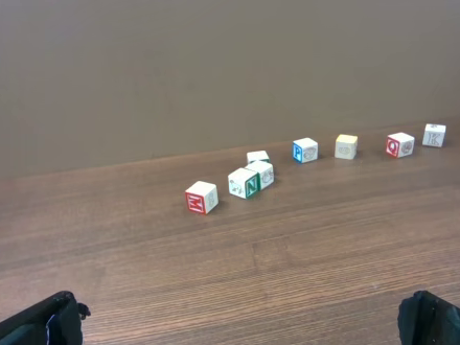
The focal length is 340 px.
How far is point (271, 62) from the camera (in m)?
0.562
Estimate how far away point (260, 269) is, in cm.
35.1
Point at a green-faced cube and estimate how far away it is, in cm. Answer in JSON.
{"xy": [244, 184], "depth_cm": 45.9}
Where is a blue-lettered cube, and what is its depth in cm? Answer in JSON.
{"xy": [304, 146], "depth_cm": 54.0}
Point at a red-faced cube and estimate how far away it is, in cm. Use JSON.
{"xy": [399, 142], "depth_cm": 53.1}
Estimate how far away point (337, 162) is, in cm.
54.6
